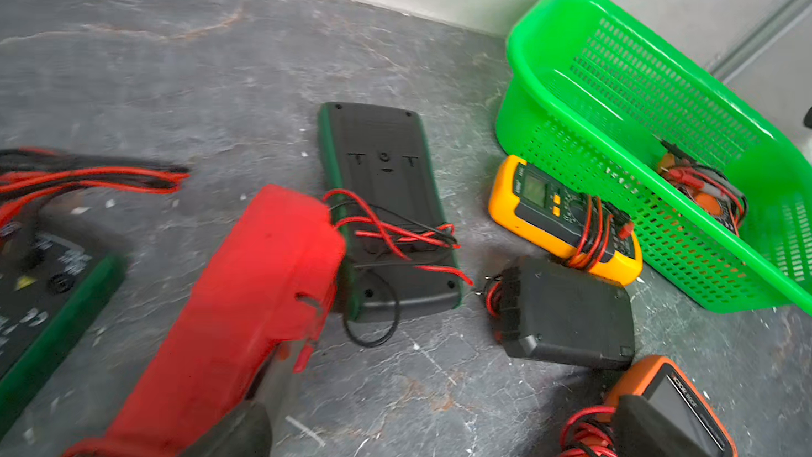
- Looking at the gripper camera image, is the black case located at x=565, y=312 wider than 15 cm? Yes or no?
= no
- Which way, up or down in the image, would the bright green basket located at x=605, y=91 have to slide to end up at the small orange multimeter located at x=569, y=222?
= down
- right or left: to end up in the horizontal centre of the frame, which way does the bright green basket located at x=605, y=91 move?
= left
